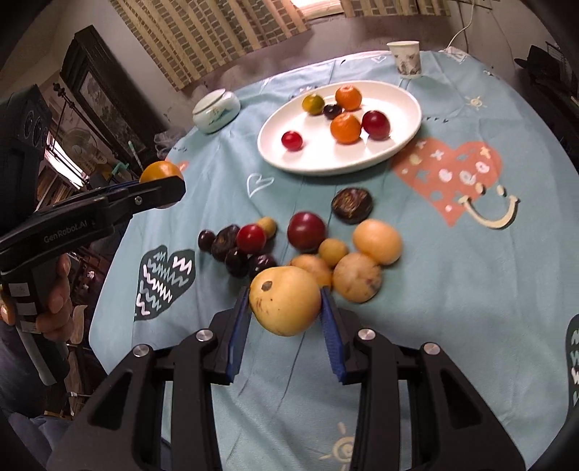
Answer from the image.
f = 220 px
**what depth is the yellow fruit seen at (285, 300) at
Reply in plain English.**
From the lens, the yellow fruit seen at (285, 300) is about 98 millimeters away.

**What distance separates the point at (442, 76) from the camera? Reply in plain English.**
The range from the camera to the point at (442, 76) is 287 millimeters.

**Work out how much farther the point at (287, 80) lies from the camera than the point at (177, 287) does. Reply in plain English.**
Along the optical axis, the point at (287, 80) is offset behind the point at (177, 287) by 249 millimeters.

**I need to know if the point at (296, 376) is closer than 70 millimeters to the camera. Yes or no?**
No

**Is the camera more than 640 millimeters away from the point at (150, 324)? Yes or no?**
No

